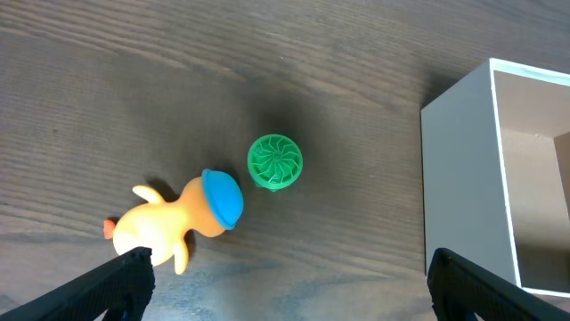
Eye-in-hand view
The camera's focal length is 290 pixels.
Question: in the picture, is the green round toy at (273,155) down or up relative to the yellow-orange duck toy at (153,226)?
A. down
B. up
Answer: B

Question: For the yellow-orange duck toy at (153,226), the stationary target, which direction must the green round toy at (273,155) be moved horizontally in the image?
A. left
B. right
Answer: A

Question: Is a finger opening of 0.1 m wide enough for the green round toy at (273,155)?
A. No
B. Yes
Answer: B

